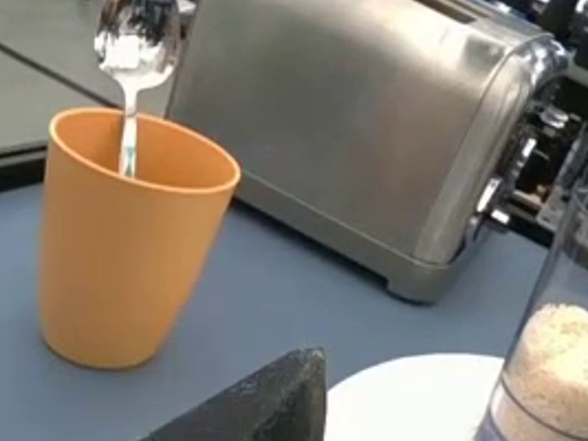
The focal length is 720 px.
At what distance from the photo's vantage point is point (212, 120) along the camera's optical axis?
547 millimetres

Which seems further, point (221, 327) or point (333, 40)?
point (333, 40)

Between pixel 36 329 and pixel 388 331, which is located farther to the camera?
pixel 388 331

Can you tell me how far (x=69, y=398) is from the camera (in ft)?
1.11

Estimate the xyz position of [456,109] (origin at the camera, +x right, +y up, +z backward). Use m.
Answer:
(0.109, 0.074, -0.469)

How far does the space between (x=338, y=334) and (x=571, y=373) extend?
163mm

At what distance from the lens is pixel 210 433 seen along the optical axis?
7.8 cm

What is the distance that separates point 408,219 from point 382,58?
111 mm

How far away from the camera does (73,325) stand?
0.35m

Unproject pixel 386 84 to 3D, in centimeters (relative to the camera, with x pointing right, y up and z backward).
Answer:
(6.4, 9.1, -48.6)

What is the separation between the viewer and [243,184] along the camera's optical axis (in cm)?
54.7

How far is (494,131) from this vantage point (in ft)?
1.54

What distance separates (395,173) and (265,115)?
0.10 metres

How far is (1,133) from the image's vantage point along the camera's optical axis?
2831 millimetres

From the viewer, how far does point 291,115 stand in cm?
52.0

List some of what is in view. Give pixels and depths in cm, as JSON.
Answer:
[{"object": "metal spoon", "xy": [137, 47], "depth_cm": 36.0}]

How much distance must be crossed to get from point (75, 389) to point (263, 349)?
0.10 metres

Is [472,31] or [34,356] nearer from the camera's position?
[34,356]
